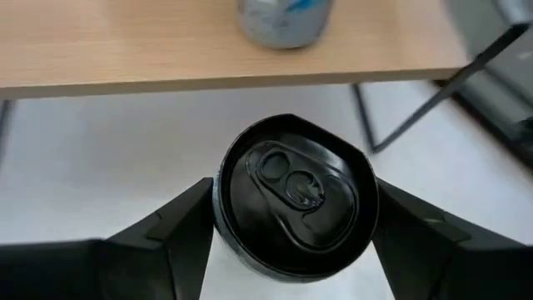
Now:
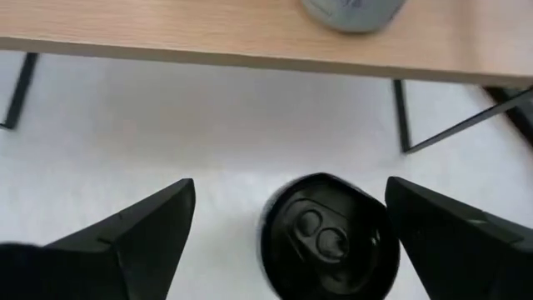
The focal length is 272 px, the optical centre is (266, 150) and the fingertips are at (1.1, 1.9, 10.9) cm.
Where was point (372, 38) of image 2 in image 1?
[307, 51]
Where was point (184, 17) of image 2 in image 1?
[138, 52]
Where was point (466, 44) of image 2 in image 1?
[391, 46]
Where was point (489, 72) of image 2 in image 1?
[412, 67]
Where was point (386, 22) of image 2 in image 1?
[315, 36]
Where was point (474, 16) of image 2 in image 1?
[394, 23]
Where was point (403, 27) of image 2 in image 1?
[333, 39]
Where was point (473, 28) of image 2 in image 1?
[396, 32]
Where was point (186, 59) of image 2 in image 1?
[147, 88]
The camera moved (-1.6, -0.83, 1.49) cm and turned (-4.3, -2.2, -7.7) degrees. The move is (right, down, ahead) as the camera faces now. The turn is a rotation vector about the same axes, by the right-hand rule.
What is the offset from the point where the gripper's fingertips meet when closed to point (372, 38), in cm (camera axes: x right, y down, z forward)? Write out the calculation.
Match in image 1: (307, 51)
Lens distortion: small
Corrected for the turn = (307, 51) rotated by (4.3, 2.2, 7.7) degrees = (334, 34)
Parallax in x = 334 − 372 = -38 px
Pixels from centre = 334 − 266 = 68 px
Depth = (focal length × move right − pixels from centre × move ahead) ÷ parallax = (272 × (-1.6) − 68 × 1.49) ÷ (-38) = (-435.2 − 101.32) ÷ (-38) = -536.52 ÷ (-38) = 14.1 cm
Right of the camera = (x − centre x) × depth ÷ focal length = (372 − 266) × 14.1 ÷ 272 = 5.5 cm
Down from the camera = (y − centre y) × depth ÷ focal length = (38 − 150) × 14.1 ÷ 272 = -5.8 cm
Offset = (right, down, depth) − fingertips = (5.5, -5.8, 14.1) − (1.1, 1.9, 10.9) = (4.4, -7.7, 3.2) cm
Between the fingers? no
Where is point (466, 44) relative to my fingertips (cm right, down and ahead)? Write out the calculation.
Match in image 1: (391, 46)
Lens distortion: small
Corrected for the turn = (391, 46) rotated by (4.3, 2.2, 7.7) degrees = (423, 39)
Parallax in x = 423 − 466 = -43 px
Pixels from centre = 423 − 266 = 157 px
Depth = (focal length × move right − pixels from centre × move ahead) ÷ parallax = (272 × (-1.6) − 157 × 1.49) ÷ (-43) = (-435.2 − 233.93) ÷ (-43) = -669.13 ÷ (-43) = 15.6 cm
Right of the camera ≈ 11.7 cm
Down from the camera ≈ -6.1 cm
Offset = (right, down, depth) − fingertips = (11.7, -6.1, 15.6) − (1.1, 1.9, 10.9) = (10.6, -8.0, 4.7) cm
Between the fingers? no
